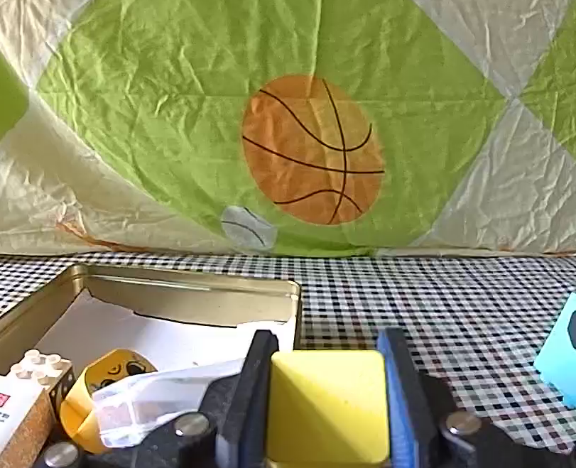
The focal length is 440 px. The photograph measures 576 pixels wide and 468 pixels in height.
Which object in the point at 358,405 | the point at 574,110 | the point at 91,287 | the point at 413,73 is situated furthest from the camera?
the point at 574,110

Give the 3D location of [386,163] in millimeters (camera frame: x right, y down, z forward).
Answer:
(107, -77, 462)

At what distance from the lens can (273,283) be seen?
0.328 meters

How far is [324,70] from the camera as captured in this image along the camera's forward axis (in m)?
0.424

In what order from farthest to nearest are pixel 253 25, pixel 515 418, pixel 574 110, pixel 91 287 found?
pixel 574 110 → pixel 253 25 → pixel 91 287 → pixel 515 418

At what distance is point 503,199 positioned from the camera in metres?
0.493

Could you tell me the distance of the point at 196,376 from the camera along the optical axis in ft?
0.547

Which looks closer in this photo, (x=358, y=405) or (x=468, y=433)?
(x=468, y=433)

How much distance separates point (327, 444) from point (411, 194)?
0.415m

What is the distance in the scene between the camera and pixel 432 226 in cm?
49.6

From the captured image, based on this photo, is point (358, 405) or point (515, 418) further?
point (515, 418)

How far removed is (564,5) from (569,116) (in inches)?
6.03

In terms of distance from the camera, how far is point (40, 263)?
0.462 meters

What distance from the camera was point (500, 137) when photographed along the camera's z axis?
0.467 meters

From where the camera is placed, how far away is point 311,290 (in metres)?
0.429

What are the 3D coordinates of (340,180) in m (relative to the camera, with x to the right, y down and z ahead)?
(0.056, -0.058, 0.461)

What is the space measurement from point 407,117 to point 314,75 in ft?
0.367

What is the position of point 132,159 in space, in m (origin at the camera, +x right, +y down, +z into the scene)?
(-0.169, -0.079, 0.443)

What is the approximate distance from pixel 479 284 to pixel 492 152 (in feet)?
0.524

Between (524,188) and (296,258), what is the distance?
302 mm

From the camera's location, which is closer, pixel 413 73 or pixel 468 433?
pixel 468 433

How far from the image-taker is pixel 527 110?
1.509ft

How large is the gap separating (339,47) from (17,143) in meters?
0.376
